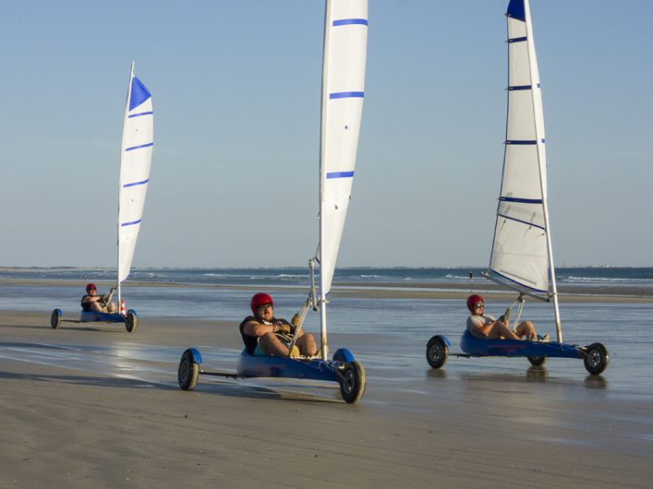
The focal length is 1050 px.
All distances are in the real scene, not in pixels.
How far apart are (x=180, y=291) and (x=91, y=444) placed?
52966mm

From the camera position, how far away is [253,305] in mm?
12427

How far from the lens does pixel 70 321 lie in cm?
2574

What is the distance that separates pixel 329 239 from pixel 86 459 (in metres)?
5.17

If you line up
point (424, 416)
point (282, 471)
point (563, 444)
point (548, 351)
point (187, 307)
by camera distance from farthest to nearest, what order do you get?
point (187, 307)
point (548, 351)
point (424, 416)
point (563, 444)
point (282, 471)

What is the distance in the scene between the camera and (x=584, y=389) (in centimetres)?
1316

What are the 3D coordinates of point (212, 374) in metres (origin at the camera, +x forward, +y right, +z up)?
(12.89, -1.40, -1.60)

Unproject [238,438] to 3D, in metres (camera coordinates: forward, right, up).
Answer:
(8.80, -0.74, -1.63)

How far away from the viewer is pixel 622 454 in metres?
8.32

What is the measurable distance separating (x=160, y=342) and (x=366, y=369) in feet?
22.7

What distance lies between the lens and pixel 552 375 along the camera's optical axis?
15066 millimetres

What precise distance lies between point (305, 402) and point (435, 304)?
29840 mm

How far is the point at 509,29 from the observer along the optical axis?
1940 centimetres

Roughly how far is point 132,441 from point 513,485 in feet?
10.5

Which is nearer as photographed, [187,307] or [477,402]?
[477,402]

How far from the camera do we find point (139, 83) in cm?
3186

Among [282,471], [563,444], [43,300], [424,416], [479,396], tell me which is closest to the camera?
[282,471]

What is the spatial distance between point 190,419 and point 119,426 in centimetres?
84

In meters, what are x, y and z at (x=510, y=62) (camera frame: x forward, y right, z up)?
(19.20, 3.36, 3.34)

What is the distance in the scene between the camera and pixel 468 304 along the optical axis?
16.7 meters

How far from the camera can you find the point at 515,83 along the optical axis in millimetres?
18950

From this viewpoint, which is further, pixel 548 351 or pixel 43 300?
pixel 43 300
